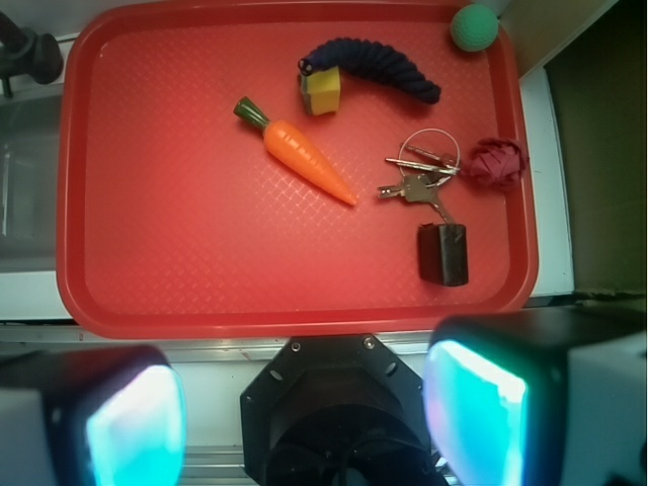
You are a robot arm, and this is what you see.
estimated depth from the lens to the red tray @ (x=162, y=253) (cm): 28.1
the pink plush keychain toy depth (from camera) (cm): Not in frame
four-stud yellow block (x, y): Four-stud yellow block not visible
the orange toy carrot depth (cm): 27.3
